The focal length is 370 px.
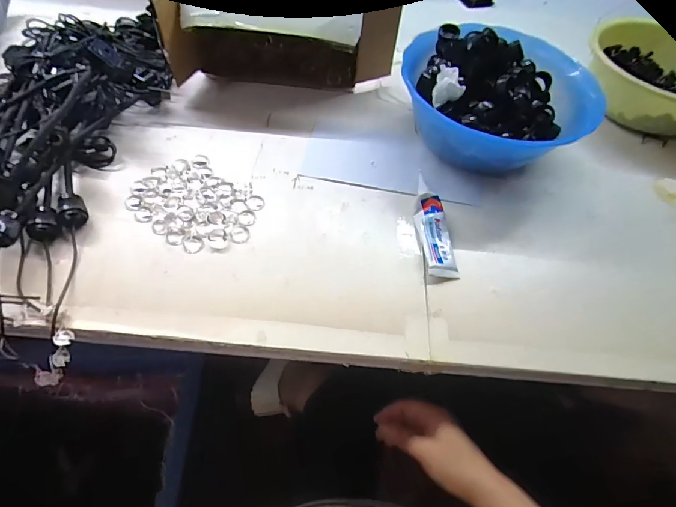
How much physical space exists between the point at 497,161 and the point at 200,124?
1.316 ft

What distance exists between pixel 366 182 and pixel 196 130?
250 millimetres

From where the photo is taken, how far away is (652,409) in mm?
674

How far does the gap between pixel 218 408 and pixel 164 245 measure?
0.940 feet

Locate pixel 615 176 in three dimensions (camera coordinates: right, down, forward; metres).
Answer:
(0.392, -0.109, 0.522)

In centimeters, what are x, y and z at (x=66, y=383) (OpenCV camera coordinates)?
(-45.4, 21.7, 61.8)

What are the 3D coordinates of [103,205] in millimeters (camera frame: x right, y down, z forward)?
(-276, -56, 436)

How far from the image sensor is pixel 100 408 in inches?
33.30

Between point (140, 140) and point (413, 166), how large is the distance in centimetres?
36.5

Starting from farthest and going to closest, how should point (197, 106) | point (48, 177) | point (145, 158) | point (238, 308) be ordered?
1. point (197, 106)
2. point (145, 158)
3. point (48, 177)
4. point (238, 308)

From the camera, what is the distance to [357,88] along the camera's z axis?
1.890 feet

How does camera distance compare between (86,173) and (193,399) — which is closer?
(86,173)

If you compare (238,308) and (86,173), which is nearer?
(238,308)

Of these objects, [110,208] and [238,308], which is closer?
[238,308]

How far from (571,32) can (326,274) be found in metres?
0.769

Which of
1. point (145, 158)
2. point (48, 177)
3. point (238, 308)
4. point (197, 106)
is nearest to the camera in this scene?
point (238, 308)

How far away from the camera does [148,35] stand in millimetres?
586

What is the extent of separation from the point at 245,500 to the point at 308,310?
34.9cm

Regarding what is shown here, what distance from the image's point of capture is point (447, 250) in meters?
0.415

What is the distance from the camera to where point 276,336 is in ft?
1.186

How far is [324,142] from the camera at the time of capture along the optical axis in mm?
512

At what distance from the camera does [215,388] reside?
56.4 centimetres

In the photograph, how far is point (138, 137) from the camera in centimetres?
50.0
